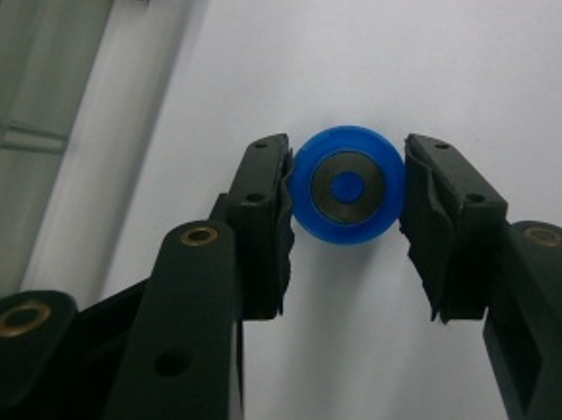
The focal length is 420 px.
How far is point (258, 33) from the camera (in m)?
0.12
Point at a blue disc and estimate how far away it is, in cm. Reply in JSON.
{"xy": [345, 184], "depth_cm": 9.8}
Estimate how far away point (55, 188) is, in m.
0.12
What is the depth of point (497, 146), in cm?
12.5
